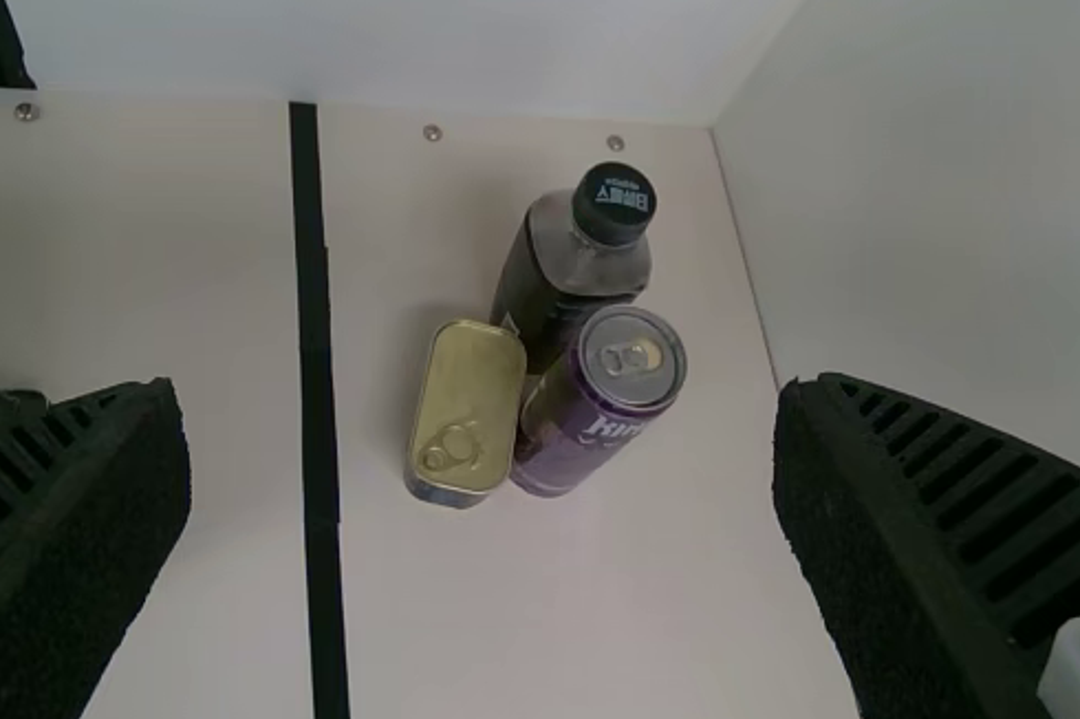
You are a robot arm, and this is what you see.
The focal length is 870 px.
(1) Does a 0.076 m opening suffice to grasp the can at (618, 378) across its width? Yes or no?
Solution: Yes
